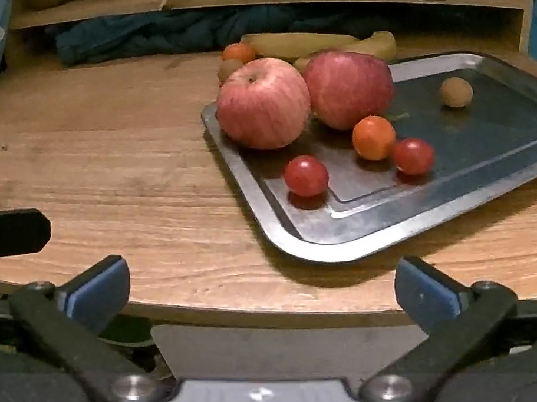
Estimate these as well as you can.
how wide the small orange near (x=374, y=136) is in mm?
28 millimetres
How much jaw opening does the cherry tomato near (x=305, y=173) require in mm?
26 millimetres
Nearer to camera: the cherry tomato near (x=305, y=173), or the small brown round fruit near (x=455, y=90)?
the cherry tomato
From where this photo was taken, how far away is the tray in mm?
304 millimetres
